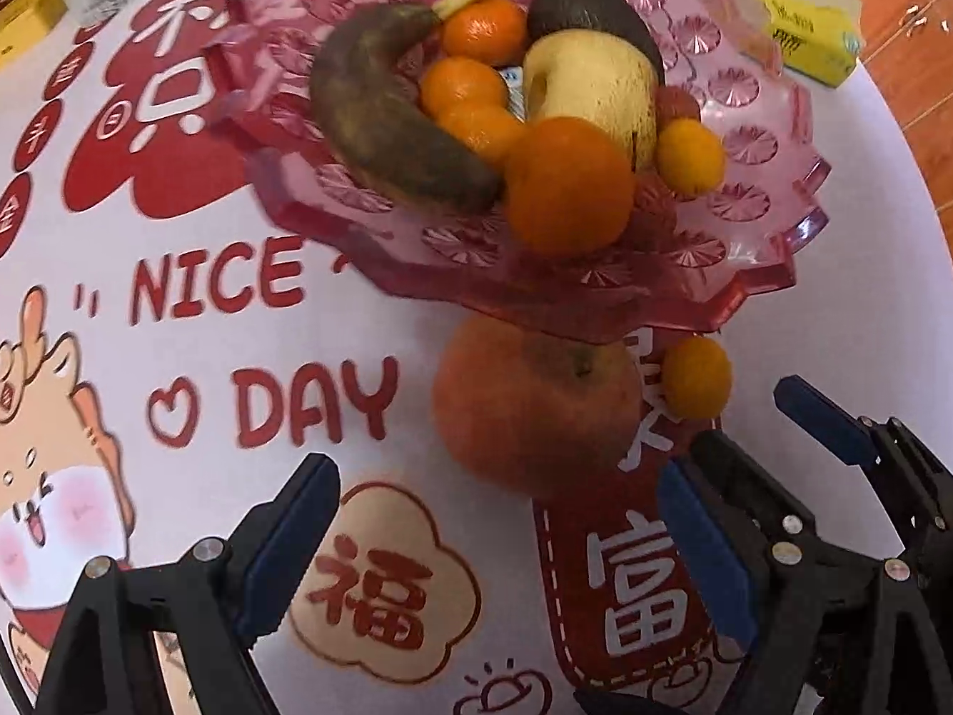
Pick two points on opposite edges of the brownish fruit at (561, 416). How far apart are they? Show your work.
Physical size ≈ 6.5 cm
Edges: (433, 391), (636, 432)
Size in the image = √((636 − 433)² + (432 − 391)²) = 207 px
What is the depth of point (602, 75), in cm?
13.3
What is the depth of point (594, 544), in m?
0.169
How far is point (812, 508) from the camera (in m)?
0.190
